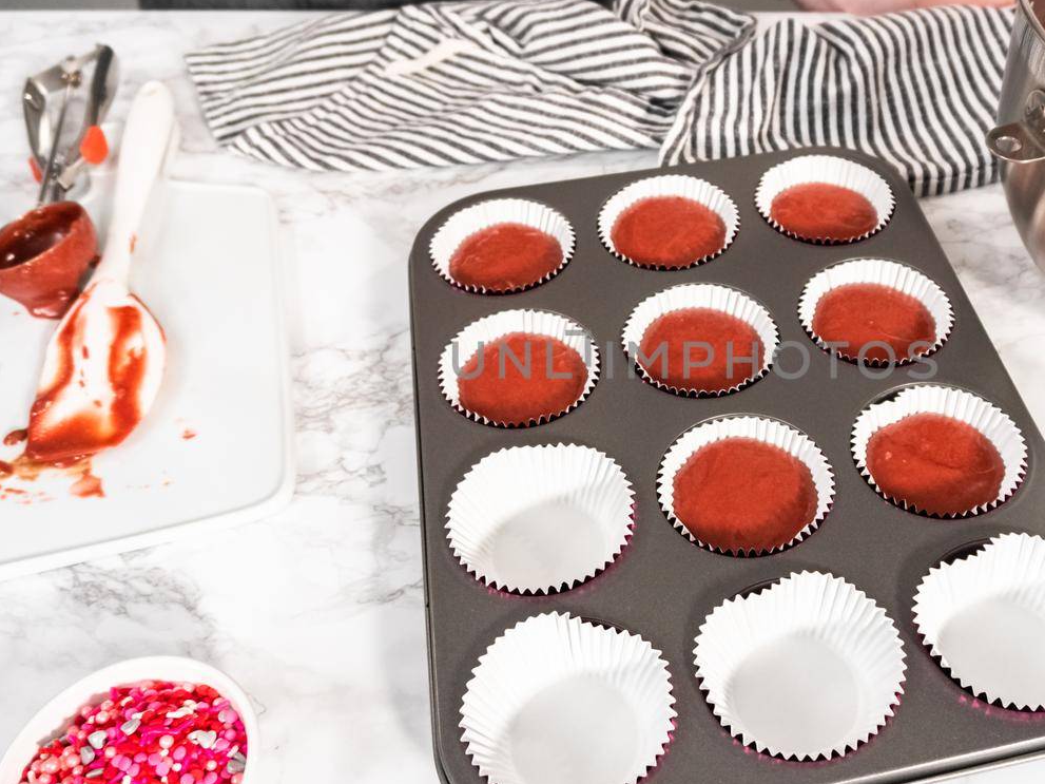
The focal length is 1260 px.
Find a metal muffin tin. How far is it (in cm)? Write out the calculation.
Location: (708, 579)
Opposite edges: (429, 220), (966, 766)
Apparent span = √((966 - 429)² + (766 - 220)²) = 766 px
Real span ≈ 29.5 cm
Depth = focal length × real span / apparent span = 1260 × 29.5 / 766 = 48.5 cm
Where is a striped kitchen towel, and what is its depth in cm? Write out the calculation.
Location: (612, 87)
Opposite edges: (200, 87), (997, 87)
Apparent span = 997 - 200 = 797 px
Real span ≈ 43.9 cm
Depth = focal length × real span / apparent span = 1260 × 43.9 / 797 = 69.4 cm
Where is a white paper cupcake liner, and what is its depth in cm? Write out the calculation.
Location: (566, 712)
Opposite edges: (462, 732), (673, 690)
Apparent span = √((673 - 462)² + (732 - 690)²) = 215 px
Real span ≈ 7.8 cm
Depth = focal length × real span / apparent span = 1260 × 7.8 / 215 = 45.7 cm
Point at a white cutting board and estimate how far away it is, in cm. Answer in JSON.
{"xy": [185, 422], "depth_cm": 54.9}
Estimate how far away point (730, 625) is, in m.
0.470
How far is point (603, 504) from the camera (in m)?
0.517
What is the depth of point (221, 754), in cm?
43.4
